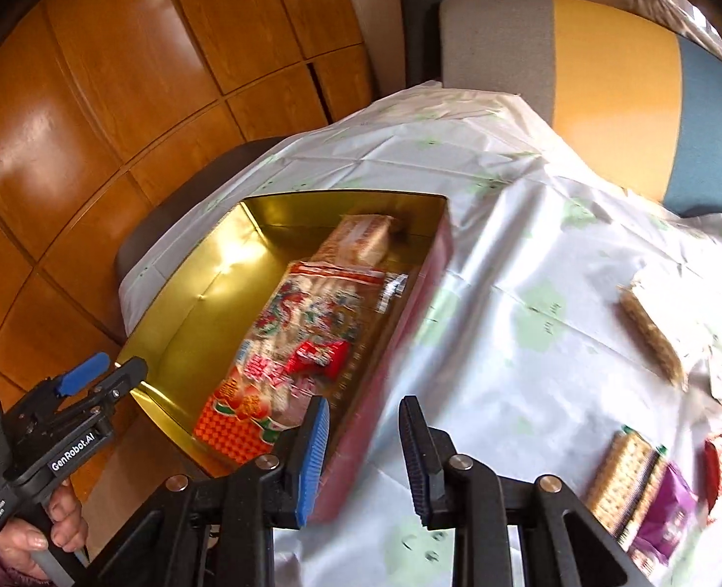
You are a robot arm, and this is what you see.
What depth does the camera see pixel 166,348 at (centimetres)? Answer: 30.7 centimetres
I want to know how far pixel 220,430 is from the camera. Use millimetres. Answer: 206 millimetres
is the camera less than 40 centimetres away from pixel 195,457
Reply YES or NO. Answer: YES
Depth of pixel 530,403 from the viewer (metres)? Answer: 0.175 metres
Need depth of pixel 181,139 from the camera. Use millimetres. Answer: 736 millimetres
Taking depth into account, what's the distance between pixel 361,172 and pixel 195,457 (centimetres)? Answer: 41.4 centimetres
